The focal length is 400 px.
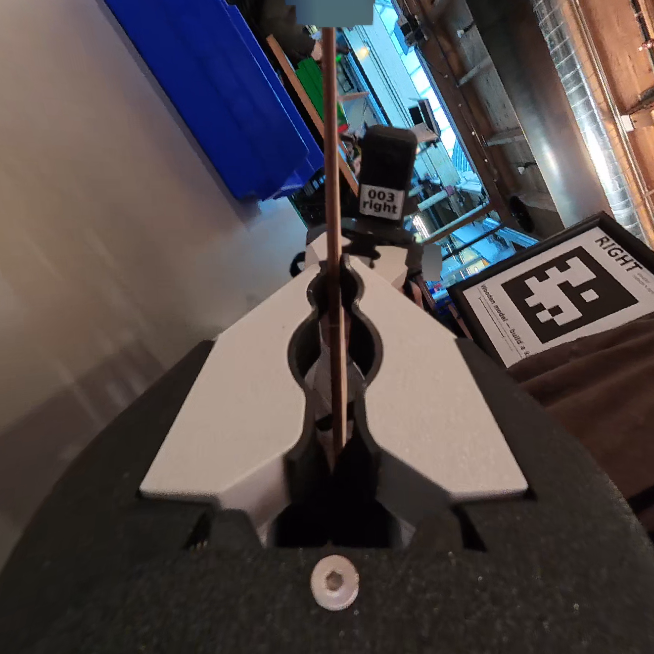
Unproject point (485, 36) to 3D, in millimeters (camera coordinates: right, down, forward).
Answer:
(1540, -2805, 3620)

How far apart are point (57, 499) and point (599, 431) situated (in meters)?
0.372

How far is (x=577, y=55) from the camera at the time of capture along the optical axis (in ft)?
9.817

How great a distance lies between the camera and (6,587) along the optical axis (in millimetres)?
56

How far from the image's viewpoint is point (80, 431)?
0.158 metres

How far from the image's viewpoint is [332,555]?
54 mm

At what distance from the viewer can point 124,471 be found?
2.74 inches

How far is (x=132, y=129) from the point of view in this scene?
31.7cm

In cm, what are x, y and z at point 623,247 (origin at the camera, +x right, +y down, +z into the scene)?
(50.1, -13.6, 64.4)

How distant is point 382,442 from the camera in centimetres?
7.3

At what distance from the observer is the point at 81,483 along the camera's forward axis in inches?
2.68

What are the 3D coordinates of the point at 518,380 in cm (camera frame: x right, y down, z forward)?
(21.2, 5.7, 43.2)

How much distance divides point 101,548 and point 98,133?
0.294 meters

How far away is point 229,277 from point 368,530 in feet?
0.844

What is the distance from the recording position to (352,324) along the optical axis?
4.25 inches

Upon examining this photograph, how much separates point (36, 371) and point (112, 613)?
134 mm
